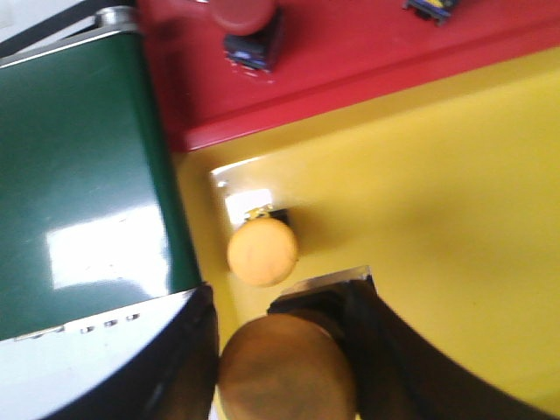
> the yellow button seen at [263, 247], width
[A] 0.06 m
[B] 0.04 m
B
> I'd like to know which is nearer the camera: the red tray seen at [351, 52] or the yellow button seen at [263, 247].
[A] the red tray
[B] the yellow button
B
